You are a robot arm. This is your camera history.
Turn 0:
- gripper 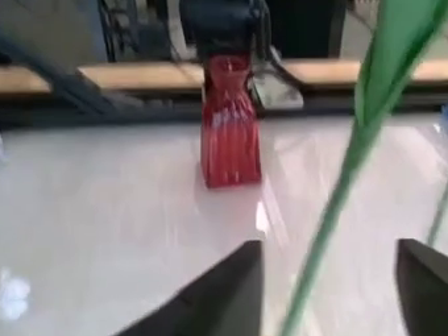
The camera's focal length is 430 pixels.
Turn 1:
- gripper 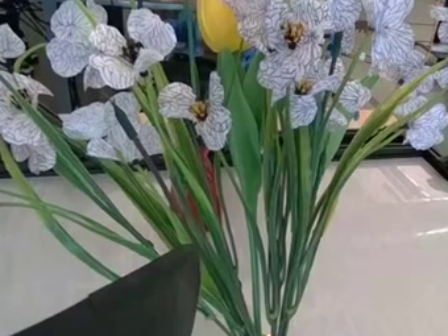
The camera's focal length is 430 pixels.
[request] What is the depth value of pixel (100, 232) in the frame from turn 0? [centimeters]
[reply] 36.6 centimetres
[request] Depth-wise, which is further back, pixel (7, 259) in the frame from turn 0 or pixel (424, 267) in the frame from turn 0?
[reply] pixel (7, 259) in the frame from turn 0
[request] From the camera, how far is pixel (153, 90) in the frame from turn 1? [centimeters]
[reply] 18.4 centimetres
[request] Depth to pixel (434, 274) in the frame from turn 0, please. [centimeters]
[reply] 7.9 centimetres
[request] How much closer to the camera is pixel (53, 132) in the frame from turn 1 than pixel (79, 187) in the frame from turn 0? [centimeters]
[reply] 23.7 centimetres
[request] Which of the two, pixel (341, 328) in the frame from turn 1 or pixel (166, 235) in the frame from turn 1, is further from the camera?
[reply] pixel (341, 328) in the frame from turn 1
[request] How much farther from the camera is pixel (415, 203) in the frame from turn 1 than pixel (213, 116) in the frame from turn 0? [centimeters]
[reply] 19.8 centimetres
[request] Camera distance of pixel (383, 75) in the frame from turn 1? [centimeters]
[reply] 17.9 centimetres
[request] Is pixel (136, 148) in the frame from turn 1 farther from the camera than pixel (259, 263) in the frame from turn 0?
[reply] yes
